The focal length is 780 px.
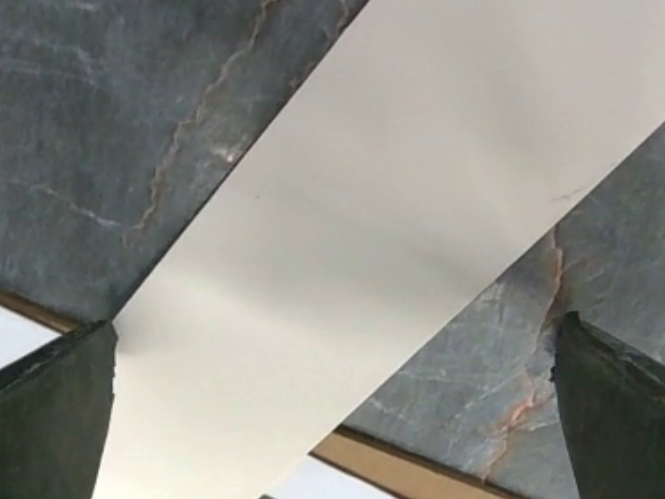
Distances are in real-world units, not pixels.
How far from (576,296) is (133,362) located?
9.0 centimetres

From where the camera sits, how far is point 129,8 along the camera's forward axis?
125mm

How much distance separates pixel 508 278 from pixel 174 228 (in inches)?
2.49

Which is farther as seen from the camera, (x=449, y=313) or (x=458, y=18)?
(x=449, y=313)

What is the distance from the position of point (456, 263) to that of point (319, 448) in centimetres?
5.4

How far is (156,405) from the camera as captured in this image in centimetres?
16.5

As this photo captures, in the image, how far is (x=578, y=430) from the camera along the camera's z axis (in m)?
0.13

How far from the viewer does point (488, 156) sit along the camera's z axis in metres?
0.13

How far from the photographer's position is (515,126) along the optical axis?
0.430 ft

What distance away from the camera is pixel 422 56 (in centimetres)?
12.6

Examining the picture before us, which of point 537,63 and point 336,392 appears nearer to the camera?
point 537,63

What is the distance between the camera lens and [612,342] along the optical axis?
127 millimetres

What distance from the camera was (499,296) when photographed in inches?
5.81

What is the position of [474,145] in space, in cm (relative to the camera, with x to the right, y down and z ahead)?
(2.5, -1.8, 13.3)

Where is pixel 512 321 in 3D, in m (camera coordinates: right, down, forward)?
(0.035, 0.014, 0.150)

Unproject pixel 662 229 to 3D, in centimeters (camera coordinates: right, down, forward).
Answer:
(6.0, -0.4, 13.9)

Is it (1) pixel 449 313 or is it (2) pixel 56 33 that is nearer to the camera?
(2) pixel 56 33

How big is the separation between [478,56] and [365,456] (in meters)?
0.09

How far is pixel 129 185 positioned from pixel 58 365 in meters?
0.04

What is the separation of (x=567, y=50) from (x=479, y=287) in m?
0.05

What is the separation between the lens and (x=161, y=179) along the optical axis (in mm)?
140
